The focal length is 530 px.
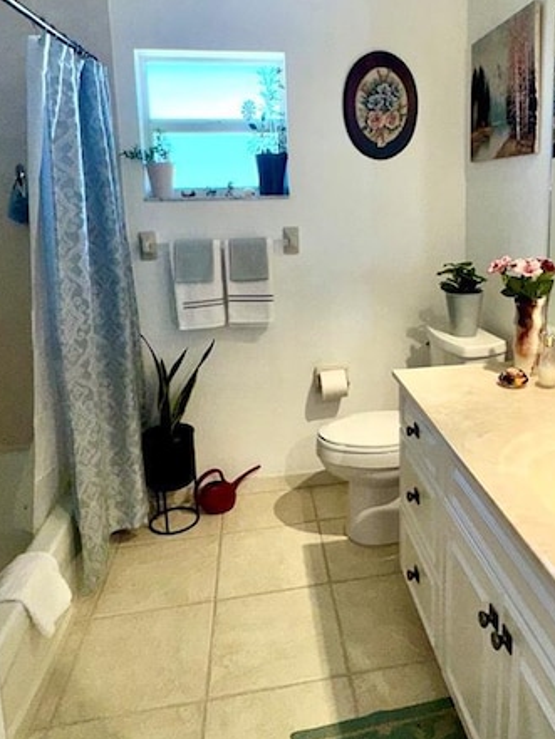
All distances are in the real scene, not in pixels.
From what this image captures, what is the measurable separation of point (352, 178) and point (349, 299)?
57 centimetres

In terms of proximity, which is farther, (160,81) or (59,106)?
(160,81)

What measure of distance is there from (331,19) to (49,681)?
258cm

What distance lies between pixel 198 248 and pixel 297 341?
62cm

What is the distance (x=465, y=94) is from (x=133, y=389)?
6.33 ft

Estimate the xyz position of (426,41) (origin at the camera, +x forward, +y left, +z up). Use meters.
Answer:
(2.11, -0.68, 1.50)

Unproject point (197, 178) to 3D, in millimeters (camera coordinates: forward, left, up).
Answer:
(2369, 344, 886)

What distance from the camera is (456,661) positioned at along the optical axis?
1.40 m

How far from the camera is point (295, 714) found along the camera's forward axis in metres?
1.64

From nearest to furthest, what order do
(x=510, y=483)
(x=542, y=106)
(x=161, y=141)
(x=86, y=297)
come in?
(x=510, y=483) → (x=542, y=106) → (x=86, y=297) → (x=161, y=141)

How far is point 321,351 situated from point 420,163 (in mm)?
1007

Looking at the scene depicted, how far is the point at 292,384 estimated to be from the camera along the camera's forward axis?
8.57ft

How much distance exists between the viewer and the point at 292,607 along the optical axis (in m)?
2.01

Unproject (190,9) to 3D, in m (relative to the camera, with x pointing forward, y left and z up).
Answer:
(2.09, 0.36, 1.53)

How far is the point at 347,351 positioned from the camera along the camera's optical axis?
2.57m

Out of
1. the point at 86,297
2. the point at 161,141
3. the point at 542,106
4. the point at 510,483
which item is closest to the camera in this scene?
the point at 510,483

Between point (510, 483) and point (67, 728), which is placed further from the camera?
point (67, 728)

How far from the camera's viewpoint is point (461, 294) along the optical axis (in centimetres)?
210

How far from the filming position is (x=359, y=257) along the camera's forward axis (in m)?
2.43

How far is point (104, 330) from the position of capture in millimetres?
2153

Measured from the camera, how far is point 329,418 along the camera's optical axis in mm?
2676

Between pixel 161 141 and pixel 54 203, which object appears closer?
pixel 54 203

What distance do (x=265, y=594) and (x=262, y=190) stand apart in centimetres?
161
